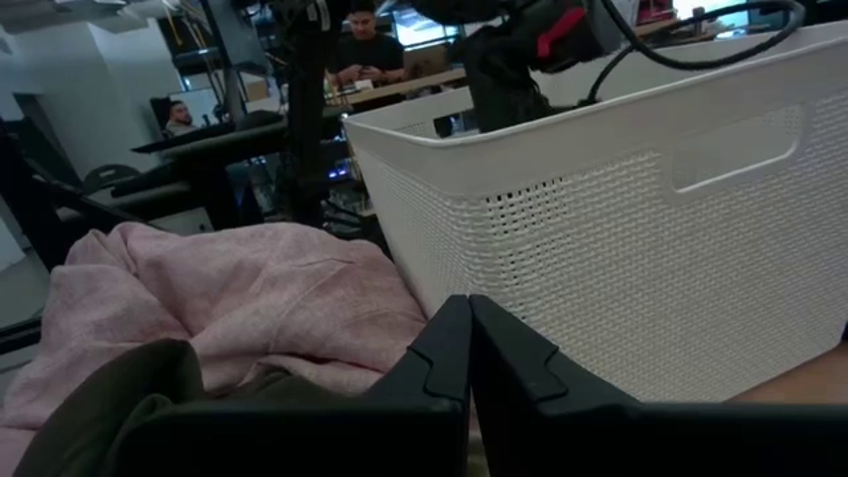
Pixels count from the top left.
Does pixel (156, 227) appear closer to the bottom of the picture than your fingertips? No.
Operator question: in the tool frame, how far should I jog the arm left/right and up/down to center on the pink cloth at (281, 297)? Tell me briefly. Shift 5.2 inches to the left and 4.4 inches down.
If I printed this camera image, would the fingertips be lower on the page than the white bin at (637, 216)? Yes.
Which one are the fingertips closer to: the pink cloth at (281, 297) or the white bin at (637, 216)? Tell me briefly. I'd say the white bin.
